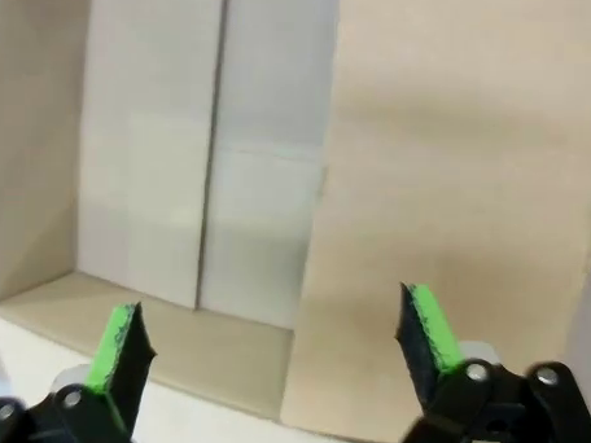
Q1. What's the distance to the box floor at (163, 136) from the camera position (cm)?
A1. About 33.0 cm.

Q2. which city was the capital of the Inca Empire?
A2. Cusco was the capital of the Inca Empire.

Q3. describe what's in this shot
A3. A slightly blurry view into a cardboard box with pale panels at the bottom and a tan cardboard piece on the right, with two green-tipped black gripper fingers in the foreground.

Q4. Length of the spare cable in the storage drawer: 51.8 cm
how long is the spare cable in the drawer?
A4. The spare cable is 51.8 cm long.

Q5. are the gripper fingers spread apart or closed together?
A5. The gripper fingers are spread apart.

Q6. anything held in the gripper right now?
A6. No, nothing held

